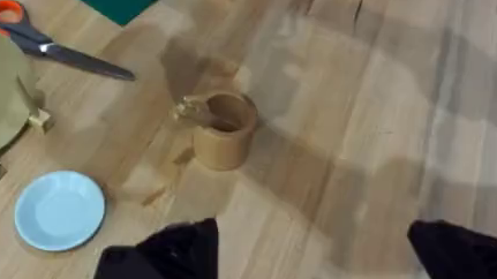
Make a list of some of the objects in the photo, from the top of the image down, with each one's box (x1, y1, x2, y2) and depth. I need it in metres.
1. brown wooden mug: [175, 91, 258, 171]; 0.411 m
2. small light blue plate: [15, 171, 106, 251]; 0.387 m

